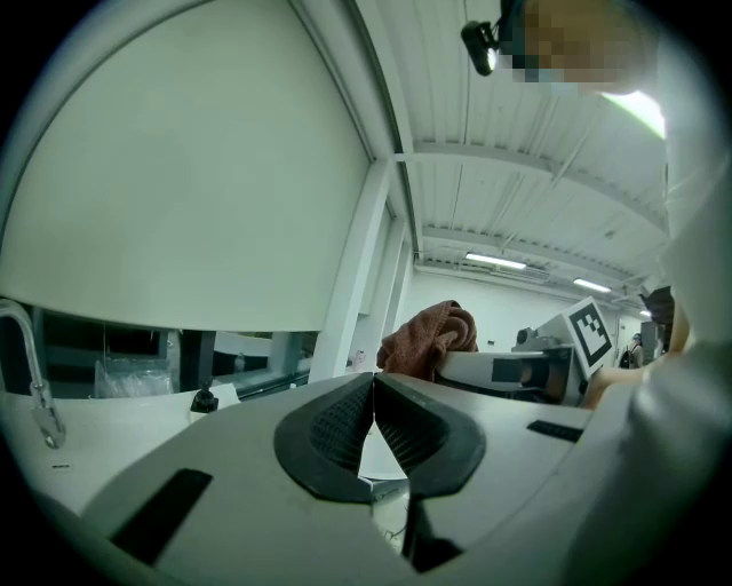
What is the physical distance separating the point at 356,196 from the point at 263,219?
36.70 inches

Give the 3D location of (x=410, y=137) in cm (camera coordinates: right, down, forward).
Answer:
(35.4, -137.1, 122.3)

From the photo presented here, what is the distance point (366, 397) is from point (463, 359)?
0.307ft

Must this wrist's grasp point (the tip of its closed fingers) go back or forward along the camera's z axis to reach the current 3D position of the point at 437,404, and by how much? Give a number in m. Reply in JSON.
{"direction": "back", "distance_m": 0.042}

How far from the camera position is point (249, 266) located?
0.61 meters

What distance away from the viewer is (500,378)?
0.376 feet

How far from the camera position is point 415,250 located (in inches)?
143.81

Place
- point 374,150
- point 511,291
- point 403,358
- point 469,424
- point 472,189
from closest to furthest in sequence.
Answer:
1. point 469,424
2. point 403,358
3. point 374,150
4. point 472,189
5. point 511,291

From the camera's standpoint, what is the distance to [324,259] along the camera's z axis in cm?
110.1

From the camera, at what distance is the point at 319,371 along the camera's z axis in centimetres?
121.1

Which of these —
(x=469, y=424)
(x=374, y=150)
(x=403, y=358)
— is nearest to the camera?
(x=469, y=424)

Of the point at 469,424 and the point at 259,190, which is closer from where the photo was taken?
the point at 469,424

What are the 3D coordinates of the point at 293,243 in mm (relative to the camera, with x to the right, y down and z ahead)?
(-388, -242, 812)

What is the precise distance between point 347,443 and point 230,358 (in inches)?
56.78

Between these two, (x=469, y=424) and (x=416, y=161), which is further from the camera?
(x=416, y=161)

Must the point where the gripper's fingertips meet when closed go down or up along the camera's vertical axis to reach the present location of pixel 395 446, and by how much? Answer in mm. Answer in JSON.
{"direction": "down", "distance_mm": 40}

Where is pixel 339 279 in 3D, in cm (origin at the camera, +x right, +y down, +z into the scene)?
(-23.8, -8.7, 130.2)

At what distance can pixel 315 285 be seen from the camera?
1.06 meters

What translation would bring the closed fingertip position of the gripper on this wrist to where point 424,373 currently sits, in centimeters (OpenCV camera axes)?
(3.9, 1.8, 2.7)

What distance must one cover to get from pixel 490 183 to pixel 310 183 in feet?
6.65

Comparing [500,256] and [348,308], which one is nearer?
[348,308]

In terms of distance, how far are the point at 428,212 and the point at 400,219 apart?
1.777 ft

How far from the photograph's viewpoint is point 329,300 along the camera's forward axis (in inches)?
50.10

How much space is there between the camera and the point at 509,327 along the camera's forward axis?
3.48m

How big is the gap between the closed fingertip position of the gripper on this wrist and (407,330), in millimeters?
56

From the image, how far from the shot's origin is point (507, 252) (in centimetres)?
262.9

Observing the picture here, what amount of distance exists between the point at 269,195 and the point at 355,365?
76.55 inches
